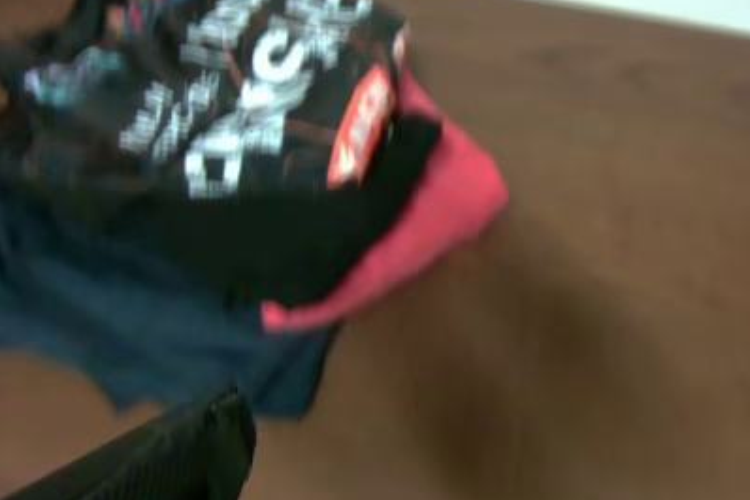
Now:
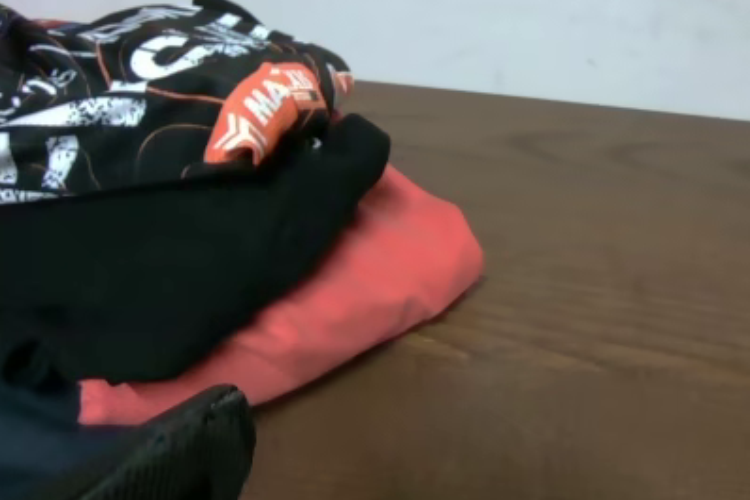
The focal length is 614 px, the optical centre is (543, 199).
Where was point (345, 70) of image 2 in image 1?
[401, 31]
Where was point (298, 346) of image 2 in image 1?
[385, 273]
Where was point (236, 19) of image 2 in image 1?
out of view
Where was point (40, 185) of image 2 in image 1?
[221, 189]
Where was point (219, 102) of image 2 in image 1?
[333, 134]
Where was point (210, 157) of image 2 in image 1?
[330, 186]
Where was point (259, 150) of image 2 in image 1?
[360, 172]
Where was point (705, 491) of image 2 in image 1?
[643, 375]
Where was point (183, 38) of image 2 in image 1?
[284, 32]
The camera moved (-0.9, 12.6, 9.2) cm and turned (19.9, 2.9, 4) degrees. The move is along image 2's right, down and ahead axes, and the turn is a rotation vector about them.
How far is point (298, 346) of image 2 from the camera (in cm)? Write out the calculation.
In image 1: (385, 273)
Lens distortion: small
Without the rotation = (385, 273) rotated by (-19.9, -2.9, -4) degrees = (345, 526)
Shift in y = 526 - 346 = 180 px
Pixels from centre = 526 - 199 = 327 px
Depth = (focal length * move down - pixels from centre * move ahead) / shift = (614 * 12.6 - 327 * 9.2) / 180 = (7736.4 - 3008.4) / 180 = 4728 / 180 = 26.3 cm
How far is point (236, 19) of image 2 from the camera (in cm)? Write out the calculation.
In image 1: out of view, so can't triangulate
Depth by eye ~ 37.7 cm
